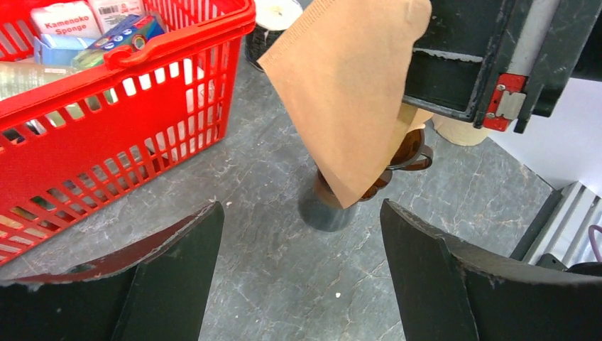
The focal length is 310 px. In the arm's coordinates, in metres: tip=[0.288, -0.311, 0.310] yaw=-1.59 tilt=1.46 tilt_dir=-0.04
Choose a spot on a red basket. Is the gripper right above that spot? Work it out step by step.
Red basket: at (72, 167)
Going straight down, the gripper lands at: (269, 310)
Offset right in the image ≈ -0.217 m
Offset up in the image ≈ 0.110 m
Image right, in the arm's axes = (cos(yaw), sin(yaw)) = (cos(-1.59), sin(-1.59)) = (-0.019, -1.000)
Image up, in the arm's axes = (-sin(yaw), cos(yaw)) = (1.000, -0.019)
Move = offset right * image right + offset up * image up = -0.217 * (-0.019, -1.000) + 0.110 * (1.000, -0.019) = (0.114, 0.215) m
Goal = tip + move = (0.288, -0.311) + (0.114, 0.215) = (0.402, -0.096) m
Length of the move = sqrt(0.114^2 + 0.215^2) = 0.243 m
Lined up (within 0.02 m)? 0.243 >= 0.02, so no
